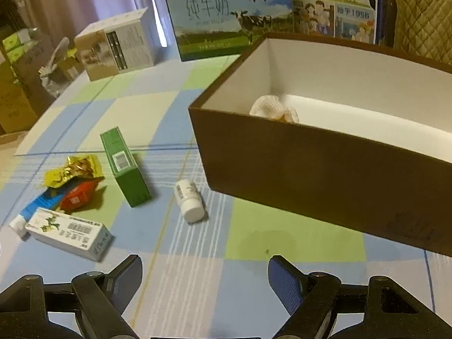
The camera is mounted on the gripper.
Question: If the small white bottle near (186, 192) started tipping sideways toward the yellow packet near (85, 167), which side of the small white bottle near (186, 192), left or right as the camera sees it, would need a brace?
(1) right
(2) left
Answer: 2

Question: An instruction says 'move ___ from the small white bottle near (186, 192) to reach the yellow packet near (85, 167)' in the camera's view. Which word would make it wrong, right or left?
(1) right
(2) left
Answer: 1

